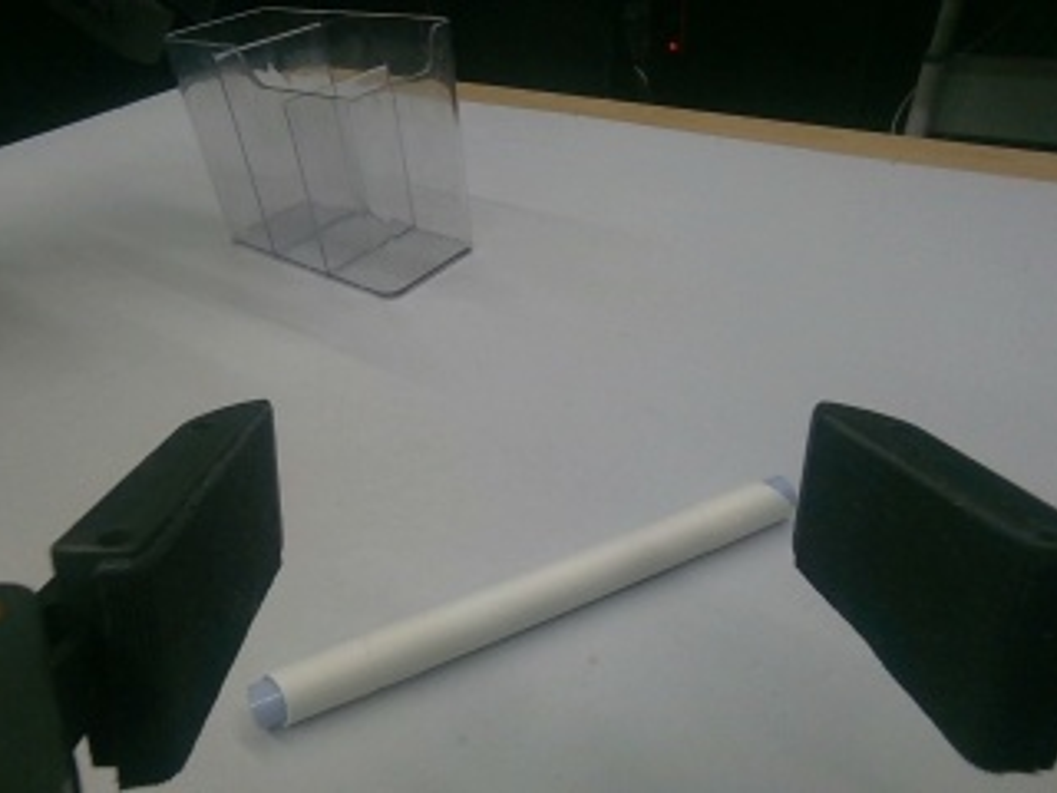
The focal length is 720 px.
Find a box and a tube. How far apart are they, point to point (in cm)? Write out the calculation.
Box: at (328, 140), depth: about 28.1 cm
Tube: at (520, 603), depth: about 17.3 cm
Difference in the image plane: about 16.4 cm
Depth difference = 28.1 - 17.3 = 10.8 cm
Straight-line distance = sqrt(difference in the image plane^2 + depth difference^2) = sqrt(16.4^2 + 10.8^2) = 19.6 cm
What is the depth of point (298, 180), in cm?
30.9
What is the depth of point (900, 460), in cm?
7.8
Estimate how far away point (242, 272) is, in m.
0.353
